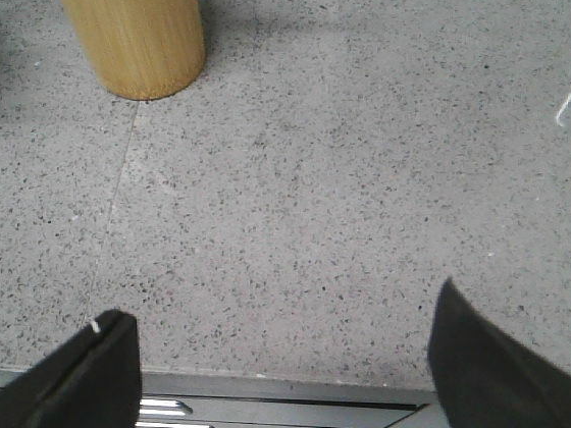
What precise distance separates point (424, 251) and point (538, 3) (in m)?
0.23

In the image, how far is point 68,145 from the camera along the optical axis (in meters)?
0.32

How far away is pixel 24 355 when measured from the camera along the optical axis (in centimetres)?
25.8

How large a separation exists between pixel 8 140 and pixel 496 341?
324 millimetres

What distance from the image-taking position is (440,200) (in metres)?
0.30

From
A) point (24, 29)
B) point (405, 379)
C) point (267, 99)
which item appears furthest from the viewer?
point (24, 29)

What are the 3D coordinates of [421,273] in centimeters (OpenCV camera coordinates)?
(7.5, 3.3, 27.9)

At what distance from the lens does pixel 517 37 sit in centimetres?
36.5

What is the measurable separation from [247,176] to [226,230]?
0.126 feet

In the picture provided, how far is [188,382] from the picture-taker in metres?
0.27

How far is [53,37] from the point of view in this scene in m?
0.37

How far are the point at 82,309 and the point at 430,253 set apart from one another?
19.4 cm

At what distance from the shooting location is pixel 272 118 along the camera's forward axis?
1.084ft

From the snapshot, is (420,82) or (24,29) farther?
(24,29)

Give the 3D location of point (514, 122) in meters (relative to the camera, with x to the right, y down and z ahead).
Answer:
(0.147, -0.059, 0.328)

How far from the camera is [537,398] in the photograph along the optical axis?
75 millimetres

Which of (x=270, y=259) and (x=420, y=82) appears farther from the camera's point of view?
(x=420, y=82)

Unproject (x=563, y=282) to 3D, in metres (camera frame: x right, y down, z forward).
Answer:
(0.149, 0.037, 0.277)

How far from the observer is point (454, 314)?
4.12 inches

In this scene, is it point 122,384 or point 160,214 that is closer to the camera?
point 122,384

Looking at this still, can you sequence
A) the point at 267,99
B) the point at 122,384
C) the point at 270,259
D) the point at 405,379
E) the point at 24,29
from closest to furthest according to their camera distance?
the point at 122,384, the point at 405,379, the point at 270,259, the point at 267,99, the point at 24,29

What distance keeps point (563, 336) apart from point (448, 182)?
0.334 ft

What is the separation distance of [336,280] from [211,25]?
0.22 meters
